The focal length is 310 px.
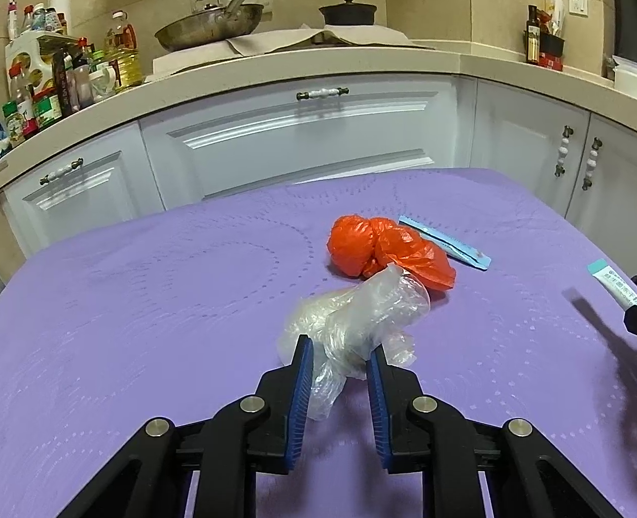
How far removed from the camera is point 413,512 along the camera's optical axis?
0.105 metres

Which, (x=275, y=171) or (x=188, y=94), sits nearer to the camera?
(x=188, y=94)

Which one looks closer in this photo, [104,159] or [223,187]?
[104,159]

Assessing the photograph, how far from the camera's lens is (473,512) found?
39mm

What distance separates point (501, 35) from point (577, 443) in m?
1.132

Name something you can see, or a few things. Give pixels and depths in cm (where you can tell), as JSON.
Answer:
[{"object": "purple tablecloth", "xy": [136, 325], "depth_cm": 21.9}, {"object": "crumpled clear plastic bag", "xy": [359, 316]}, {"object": "scrunched orange plastic bag", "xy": [384, 253], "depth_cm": 20.8}, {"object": "flat light-blue sachet", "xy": [446, 244]}]

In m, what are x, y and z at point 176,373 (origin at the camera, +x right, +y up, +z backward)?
(-0.095, -0.074, -0.182)

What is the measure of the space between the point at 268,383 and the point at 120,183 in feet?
2.136

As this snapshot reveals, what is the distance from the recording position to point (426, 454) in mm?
61

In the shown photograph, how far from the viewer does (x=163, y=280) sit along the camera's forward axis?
0.263 metres

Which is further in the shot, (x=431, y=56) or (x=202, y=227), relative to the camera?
(x=431, y=56)

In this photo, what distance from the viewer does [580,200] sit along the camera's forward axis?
0.488m

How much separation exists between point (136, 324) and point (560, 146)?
30.51 inches

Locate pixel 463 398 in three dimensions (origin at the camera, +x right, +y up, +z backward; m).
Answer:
(0.080, -0.078, -0.149)

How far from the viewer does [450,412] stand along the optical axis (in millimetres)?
71

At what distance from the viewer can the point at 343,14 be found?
734mm

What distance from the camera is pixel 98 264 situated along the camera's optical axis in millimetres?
299

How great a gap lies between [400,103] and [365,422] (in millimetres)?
753
